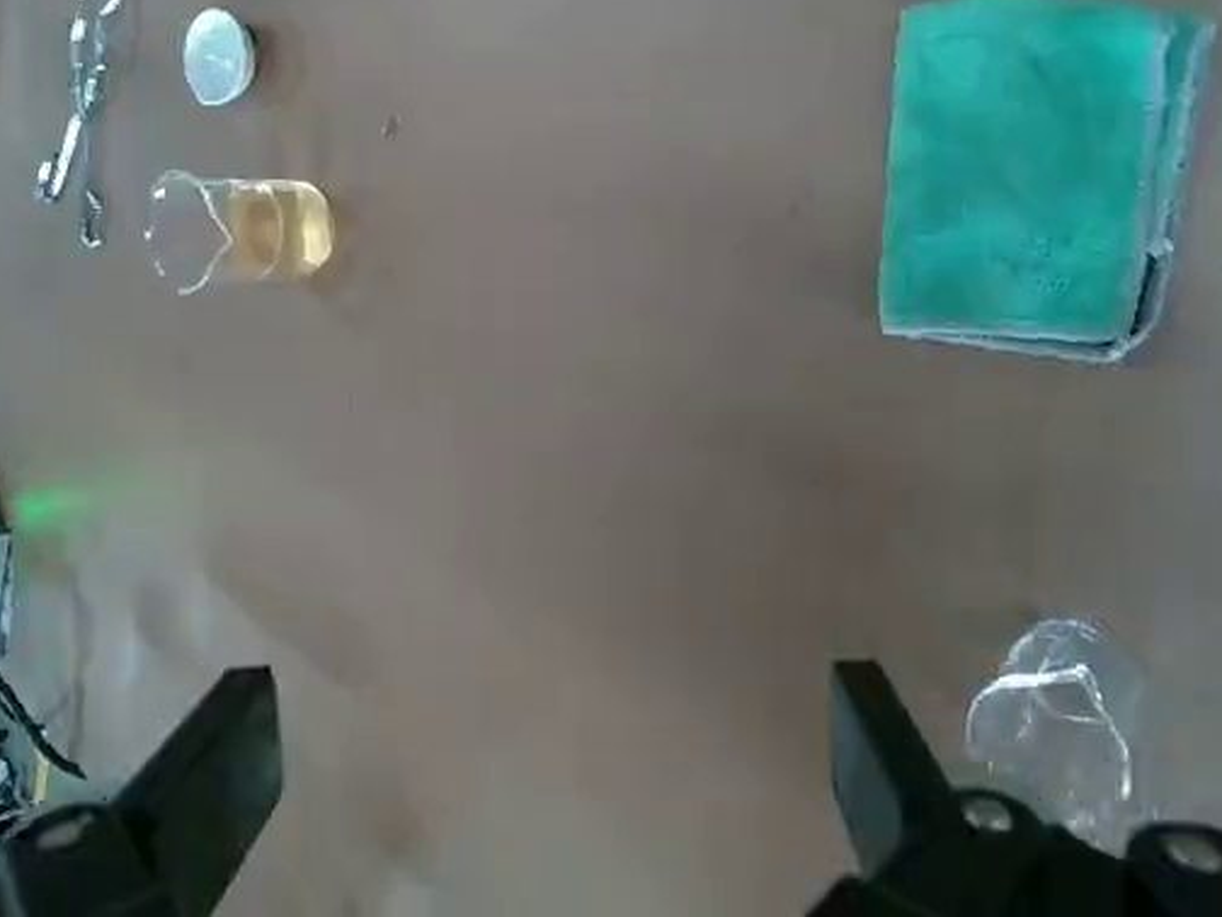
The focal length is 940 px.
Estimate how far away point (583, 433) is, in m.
0.56
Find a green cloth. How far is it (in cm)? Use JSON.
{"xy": [1038, 105], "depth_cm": 38.3}
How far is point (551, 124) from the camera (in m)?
0.55
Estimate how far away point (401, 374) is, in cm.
63.8
